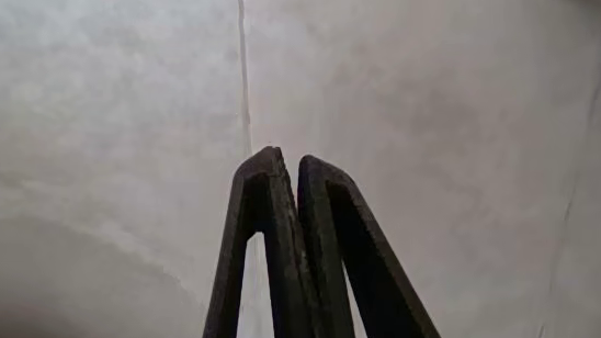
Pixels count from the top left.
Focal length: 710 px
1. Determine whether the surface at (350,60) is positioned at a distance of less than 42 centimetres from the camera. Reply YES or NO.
NO
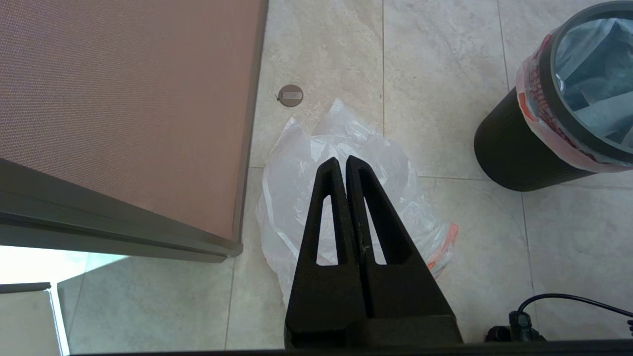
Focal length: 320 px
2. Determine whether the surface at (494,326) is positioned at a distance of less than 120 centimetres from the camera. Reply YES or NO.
YES
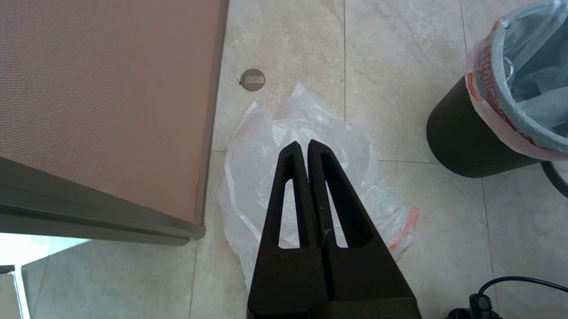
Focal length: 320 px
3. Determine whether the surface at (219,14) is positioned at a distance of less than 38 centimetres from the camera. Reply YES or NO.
NO
